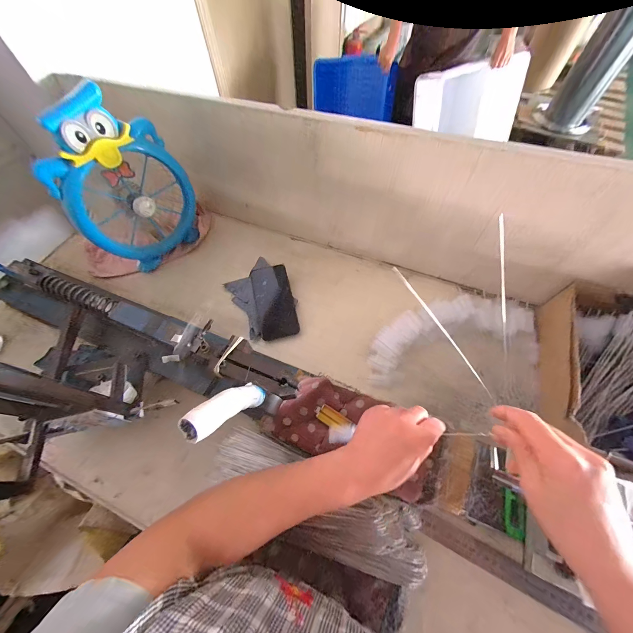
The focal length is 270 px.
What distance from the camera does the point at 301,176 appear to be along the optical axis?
539mm

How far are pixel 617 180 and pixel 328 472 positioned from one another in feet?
1.660

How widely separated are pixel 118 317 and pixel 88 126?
29.5 centimetres

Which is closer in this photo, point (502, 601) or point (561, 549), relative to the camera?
point (561, 549)

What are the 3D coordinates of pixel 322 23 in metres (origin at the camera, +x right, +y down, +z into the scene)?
(0.038, -1.937, 1.772)

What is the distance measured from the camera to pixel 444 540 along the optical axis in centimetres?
37.0

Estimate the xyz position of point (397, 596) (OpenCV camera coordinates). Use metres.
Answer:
(0.101, 0.352, 0.338)

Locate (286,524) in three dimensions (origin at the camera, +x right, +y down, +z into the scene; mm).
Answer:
(-30, 204, 264)

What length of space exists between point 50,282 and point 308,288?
50.2cm

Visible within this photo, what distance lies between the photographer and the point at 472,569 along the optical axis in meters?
0.356

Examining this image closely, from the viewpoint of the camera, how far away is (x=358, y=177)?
49.2 centimetres

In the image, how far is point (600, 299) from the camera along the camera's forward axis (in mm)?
465

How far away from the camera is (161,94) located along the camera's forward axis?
453 mm

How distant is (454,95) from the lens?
57.52 inches

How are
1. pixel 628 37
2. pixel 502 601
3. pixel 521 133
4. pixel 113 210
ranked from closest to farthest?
1. pixel 502 601
2. pixel 113 210
3. pixel 628 37
4. pixel 521 133

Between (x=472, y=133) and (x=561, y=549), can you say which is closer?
(x=561, y=549)

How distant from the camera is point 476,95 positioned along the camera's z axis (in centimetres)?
141.8

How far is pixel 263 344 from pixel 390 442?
31.5 centimetres

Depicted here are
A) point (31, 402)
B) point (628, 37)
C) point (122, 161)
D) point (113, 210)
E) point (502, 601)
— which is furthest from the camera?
point (628, 37)

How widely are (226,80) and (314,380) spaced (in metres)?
1.586

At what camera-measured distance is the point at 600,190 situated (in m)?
0.360

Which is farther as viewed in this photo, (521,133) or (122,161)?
(521,133)

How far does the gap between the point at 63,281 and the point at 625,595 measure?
2.785 ft
